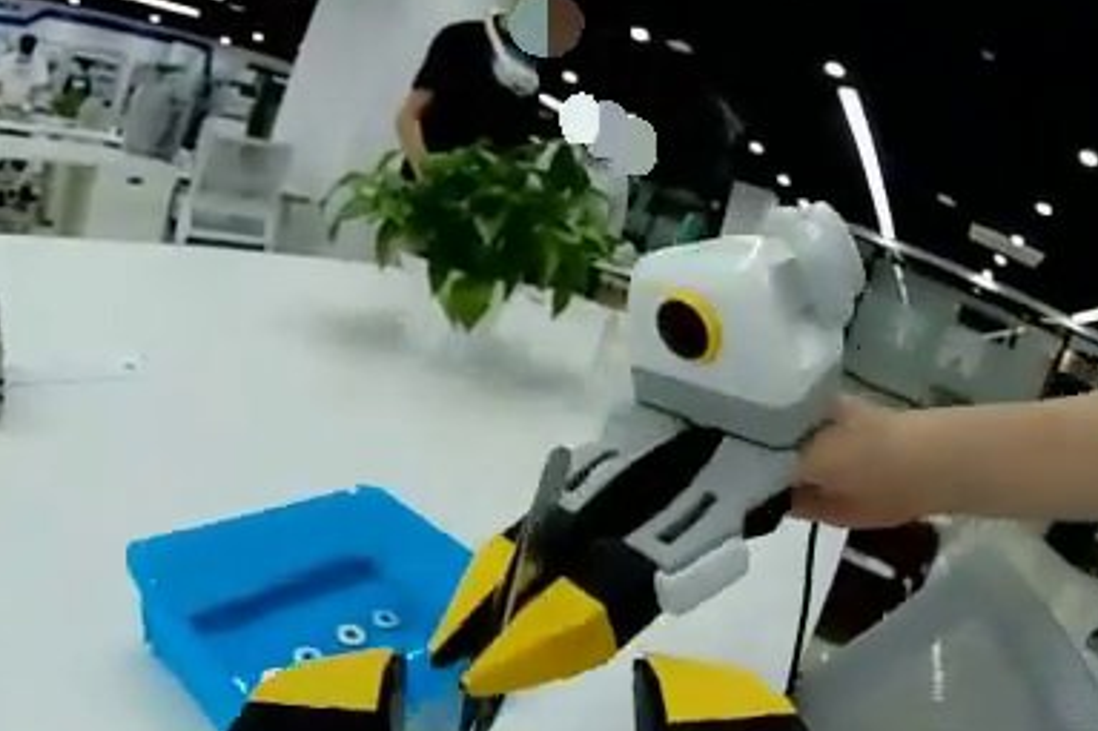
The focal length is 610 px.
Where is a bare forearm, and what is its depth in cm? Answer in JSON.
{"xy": [1039, 445], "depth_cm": 20.1}
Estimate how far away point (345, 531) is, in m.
0.341
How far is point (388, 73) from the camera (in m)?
2.823
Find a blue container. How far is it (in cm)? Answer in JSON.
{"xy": [331, 574], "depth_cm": 33.1}
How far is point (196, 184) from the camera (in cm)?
244.9
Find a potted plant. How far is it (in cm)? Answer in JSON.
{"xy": [497, 219], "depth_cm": 71.1}
